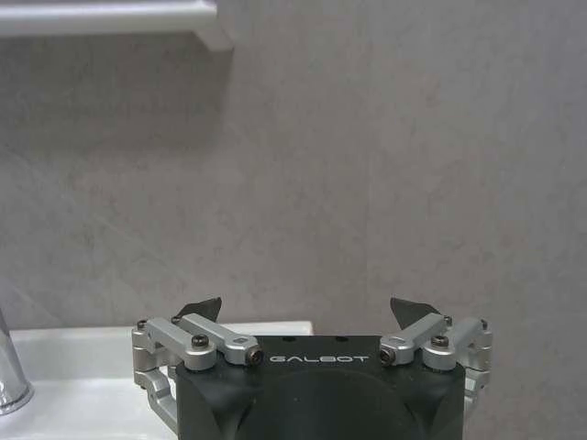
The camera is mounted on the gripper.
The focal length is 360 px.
Prompt: depth check: point (245, 327) beyond point (331, 68)?
Response: Yes

Prompt: From this vantage point, how far off is point (35, 151)? (Unit: mm)
Response: 447 mm

Prompt: What's the z-distance of point (573, 186) from the camera? (Unit: mm)
Response: 475 mm

Prompt: What's the z-distance of point (432, 130) from the camera? (Unit: mm)
Response: 453 mm

